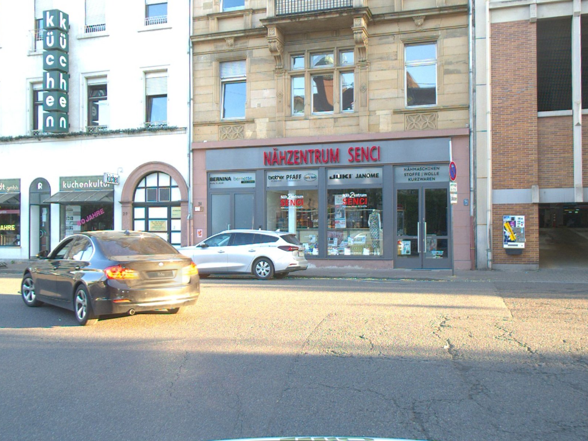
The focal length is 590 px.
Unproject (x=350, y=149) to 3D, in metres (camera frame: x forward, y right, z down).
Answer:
(21.46, 2.03, -2.45)

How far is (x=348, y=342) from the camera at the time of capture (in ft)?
24.5

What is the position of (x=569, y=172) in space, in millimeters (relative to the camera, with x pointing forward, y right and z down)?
(19495, 9050, -1508)

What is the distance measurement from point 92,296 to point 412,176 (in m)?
14.1

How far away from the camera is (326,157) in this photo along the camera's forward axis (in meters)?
21.7

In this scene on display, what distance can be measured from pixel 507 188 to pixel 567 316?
11127 millimetres

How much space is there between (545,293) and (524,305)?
2.78 m

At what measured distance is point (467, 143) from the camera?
20.3 metres

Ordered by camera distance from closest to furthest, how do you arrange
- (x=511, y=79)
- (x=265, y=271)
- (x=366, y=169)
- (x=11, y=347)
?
1. (x=11, y=347)
2. (x=265, y=271)
3. (x=511, y=79)
4. (x=366, y=169)

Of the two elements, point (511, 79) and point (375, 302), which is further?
point (511, 79)

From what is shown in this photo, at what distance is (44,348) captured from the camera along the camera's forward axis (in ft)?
25.3

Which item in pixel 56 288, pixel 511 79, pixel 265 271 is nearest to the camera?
pixel 56 288

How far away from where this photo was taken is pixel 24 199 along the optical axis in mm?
25895

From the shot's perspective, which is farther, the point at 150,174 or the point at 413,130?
the point at 150,174

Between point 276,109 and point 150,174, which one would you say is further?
point 150,174

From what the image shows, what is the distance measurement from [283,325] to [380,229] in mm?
13886

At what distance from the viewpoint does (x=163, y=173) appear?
2404cm

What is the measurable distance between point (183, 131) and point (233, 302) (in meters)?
13.4

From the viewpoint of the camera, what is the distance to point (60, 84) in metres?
24.2

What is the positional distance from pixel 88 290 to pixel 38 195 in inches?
752

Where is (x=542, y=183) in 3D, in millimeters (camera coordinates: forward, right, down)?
(19753, 8272, -1164)

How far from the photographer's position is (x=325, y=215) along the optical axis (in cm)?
2184

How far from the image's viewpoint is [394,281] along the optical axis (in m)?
16.8
